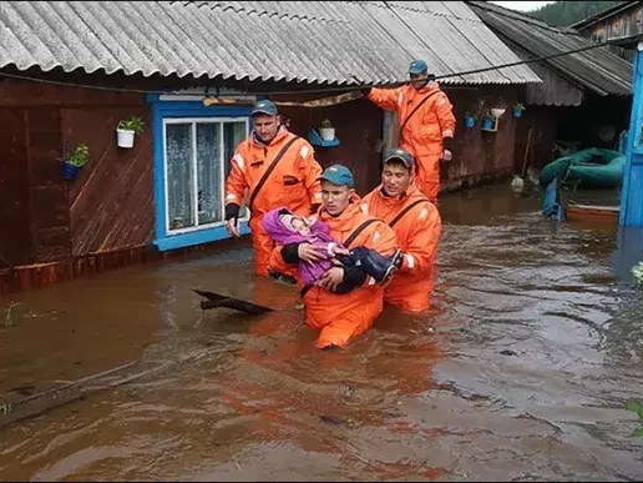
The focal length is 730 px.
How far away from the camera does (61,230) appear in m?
7.22

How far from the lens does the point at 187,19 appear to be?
867 cm

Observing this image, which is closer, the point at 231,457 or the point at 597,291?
the point at 231,457

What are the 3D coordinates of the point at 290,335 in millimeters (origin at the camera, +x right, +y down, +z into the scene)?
(-245, 749, 5822)

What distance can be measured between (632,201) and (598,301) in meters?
3.77

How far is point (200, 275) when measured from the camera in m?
7.88

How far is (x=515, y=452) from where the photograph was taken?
4.02 m

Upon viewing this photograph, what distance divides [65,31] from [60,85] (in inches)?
22.3

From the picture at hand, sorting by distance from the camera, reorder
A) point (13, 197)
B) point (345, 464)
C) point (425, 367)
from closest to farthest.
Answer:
1. point (345, 464)
2. point (425, 367)
3. point (13, 197)

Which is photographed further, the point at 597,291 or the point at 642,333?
the point at 597,291

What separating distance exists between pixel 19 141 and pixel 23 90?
1.53 feet

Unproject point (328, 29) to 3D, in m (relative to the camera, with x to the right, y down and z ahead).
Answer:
(0.10, -3.23, 11.09)

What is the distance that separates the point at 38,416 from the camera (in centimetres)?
428

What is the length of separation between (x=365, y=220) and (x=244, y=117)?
4295 mm

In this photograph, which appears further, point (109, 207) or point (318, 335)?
point (109, 207)

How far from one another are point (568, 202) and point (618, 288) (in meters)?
5.71

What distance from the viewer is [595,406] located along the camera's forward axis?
15.3ft

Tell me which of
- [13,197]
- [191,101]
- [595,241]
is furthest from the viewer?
[595,241]

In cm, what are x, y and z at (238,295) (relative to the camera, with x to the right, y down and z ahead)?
(-81, 53, 713)

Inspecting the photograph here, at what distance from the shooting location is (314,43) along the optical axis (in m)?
10.3

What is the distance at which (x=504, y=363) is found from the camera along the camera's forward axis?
17.7ft

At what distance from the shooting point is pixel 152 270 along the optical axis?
314 inches

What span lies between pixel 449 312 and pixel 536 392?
6.02 ft
